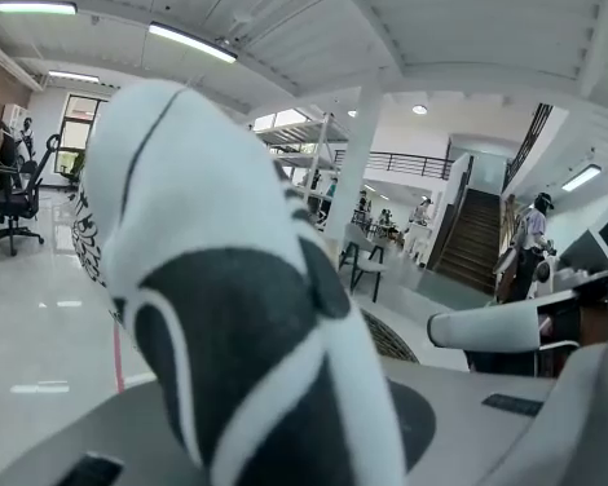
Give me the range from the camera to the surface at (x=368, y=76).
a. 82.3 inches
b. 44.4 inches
a
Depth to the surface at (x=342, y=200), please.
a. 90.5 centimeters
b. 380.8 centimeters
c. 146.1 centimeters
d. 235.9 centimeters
d
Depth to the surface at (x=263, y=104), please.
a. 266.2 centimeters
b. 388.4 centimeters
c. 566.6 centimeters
b
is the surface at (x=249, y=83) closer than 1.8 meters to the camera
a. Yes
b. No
b
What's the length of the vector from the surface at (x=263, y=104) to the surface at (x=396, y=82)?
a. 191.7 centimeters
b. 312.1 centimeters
b
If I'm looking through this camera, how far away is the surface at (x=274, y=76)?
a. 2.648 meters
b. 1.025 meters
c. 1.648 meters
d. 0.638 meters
a
